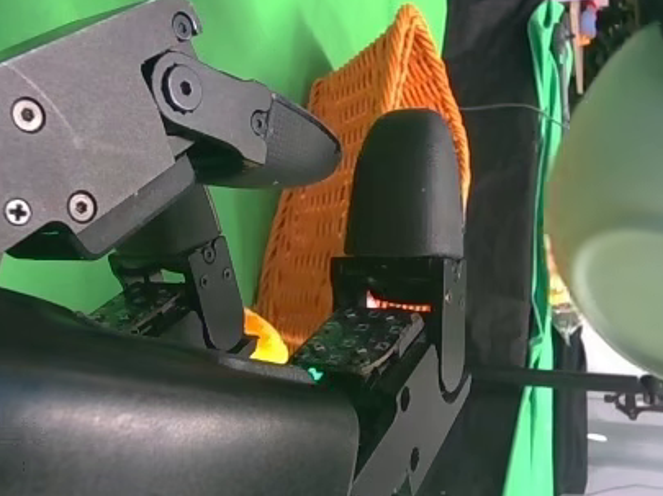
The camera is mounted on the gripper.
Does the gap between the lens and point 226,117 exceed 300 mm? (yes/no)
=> No
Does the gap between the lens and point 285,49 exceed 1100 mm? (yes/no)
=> No
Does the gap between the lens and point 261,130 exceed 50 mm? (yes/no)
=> Yes
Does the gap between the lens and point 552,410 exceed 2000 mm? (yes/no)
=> No
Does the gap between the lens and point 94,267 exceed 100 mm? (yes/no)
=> Yes
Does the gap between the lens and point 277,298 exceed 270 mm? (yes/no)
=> Yes
